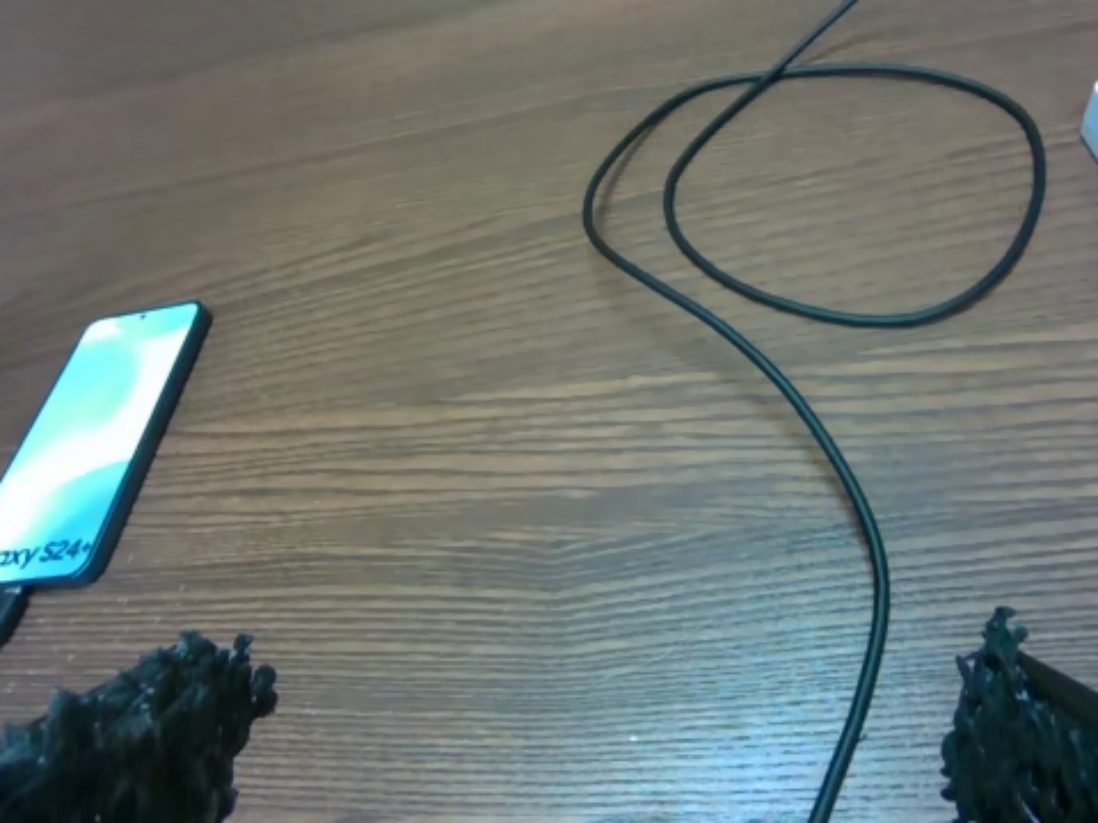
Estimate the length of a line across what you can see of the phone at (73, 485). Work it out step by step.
Physical span ~ 15.8 cm
Opposite edges: (18, 583), (176, 305)
Span in the image = sqrt((176 - 18)**2 + (583 - 305)**2) = 320 px
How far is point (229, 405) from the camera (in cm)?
35.9
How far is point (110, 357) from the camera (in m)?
0.390
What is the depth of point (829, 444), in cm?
26.7
